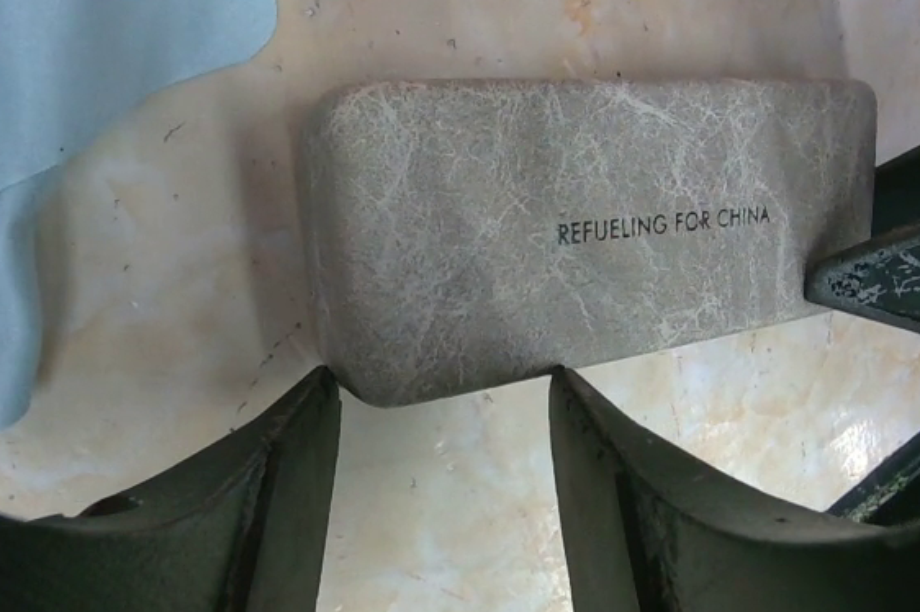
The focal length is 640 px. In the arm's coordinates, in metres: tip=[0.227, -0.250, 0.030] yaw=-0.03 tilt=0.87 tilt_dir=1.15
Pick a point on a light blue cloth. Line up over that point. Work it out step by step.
Light blue cloth: pixel (53, 17)
Going straight down, the gripper lands at: (446, 386)
Gap right in the picture ≈ -0.075 m
Gap up in the picture ≈ 0.072 m
Picture right, in the arm's axes = (cos(yaw), sin(yaw)) = (cos(-0.03), sin(-0.03)) = (1.000, -0.030)
Picture up, in the arm's axes = (-sin(yaw), cos(yaw)) = (0.030, 1.000)
Move = gap right · picture right + gap up · picture up = -0.075 · (1.000, -0.030) + 0.072 · (0.030, 1.000) = (-0.073, 0.074) m
Target = tip + move = (0.227, -0.250) + (-0.073, 0.074) = (0.154, -0.176) m
Distance to move = √((-0.073)² + 0.074²) = 0.104 m
Lined up before the move (within 0.02 m)? 0.104 ≥ 0.02, so no
